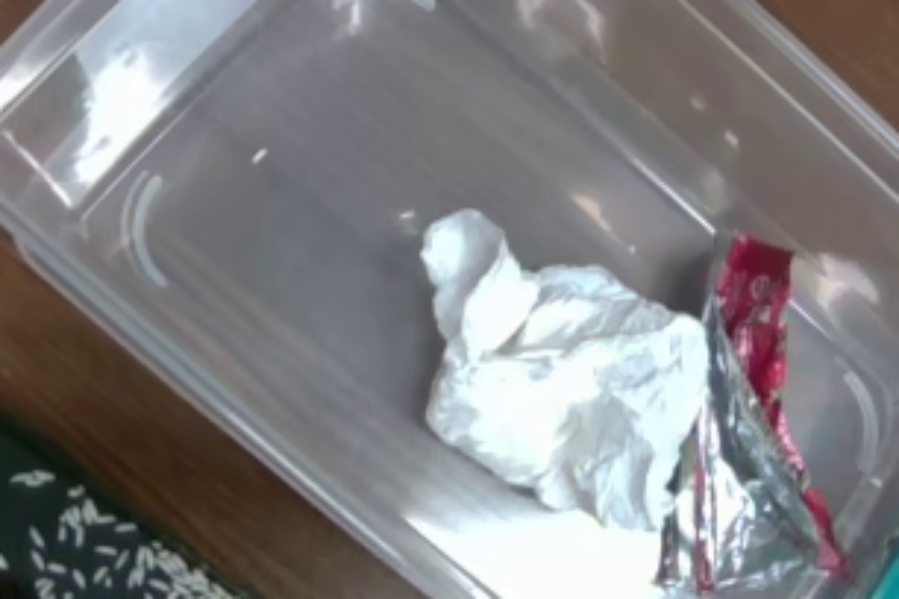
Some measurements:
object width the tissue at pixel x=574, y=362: 8.9 cm
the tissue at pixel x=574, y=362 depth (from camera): 31.5 cm
